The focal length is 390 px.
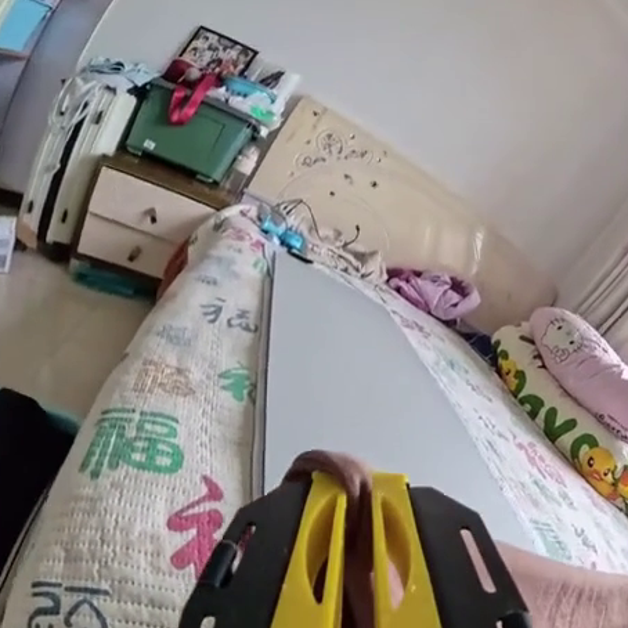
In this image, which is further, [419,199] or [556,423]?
[419,199]

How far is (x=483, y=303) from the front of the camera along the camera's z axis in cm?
244.7

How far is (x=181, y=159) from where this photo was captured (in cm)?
174.6

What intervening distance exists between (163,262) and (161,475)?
1463 mm

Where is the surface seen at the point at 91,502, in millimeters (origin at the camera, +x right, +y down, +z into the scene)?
(-187, 136, 264)

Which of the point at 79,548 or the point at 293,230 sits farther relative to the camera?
the point at 293,230

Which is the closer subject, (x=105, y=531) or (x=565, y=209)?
(x=105, y=531)

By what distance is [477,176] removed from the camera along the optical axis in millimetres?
2257

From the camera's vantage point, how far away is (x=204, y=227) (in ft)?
4.98

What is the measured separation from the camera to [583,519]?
76.4 cm

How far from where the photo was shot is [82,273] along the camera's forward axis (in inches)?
63.78

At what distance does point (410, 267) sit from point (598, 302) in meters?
1.22

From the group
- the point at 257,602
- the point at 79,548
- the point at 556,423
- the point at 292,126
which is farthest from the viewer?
the point at 292,126

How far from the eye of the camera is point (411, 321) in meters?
1.65

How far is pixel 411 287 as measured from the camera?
6.856ft

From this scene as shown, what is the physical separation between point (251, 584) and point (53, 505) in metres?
0.30

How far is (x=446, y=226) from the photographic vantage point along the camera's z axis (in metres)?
2.31

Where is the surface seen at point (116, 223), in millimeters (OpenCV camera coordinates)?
(-809, -425, 1563)

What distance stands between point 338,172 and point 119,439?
1.99 m

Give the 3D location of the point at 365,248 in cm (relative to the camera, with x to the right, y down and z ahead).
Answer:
(24.7, -33.1, 196.1)

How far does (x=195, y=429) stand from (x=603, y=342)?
1.87m

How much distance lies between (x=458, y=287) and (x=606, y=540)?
1678mm

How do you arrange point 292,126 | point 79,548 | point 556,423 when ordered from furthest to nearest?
1. point 292,126
2. point 556,423
3. point 79,548
